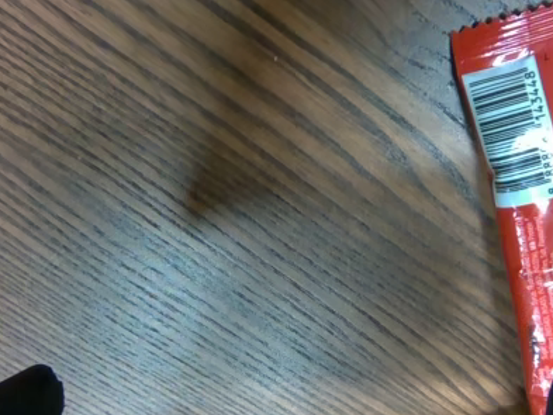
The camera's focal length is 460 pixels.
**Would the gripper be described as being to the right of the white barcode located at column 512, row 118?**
no

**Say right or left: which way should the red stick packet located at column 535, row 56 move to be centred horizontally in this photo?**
left

